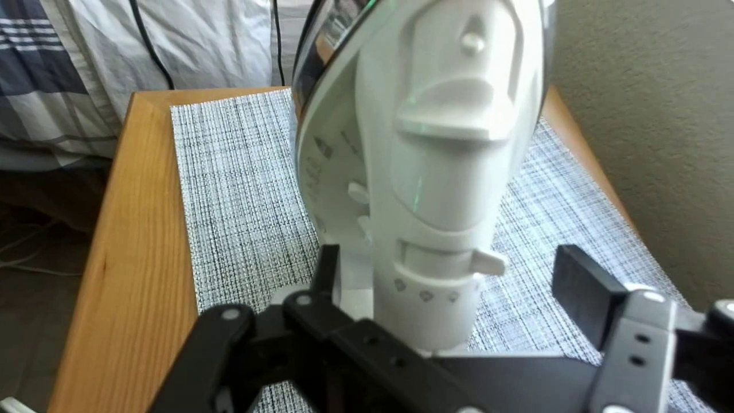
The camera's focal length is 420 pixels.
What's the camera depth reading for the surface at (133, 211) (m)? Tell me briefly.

It's about 0.306m away.

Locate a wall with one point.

(648, 115)

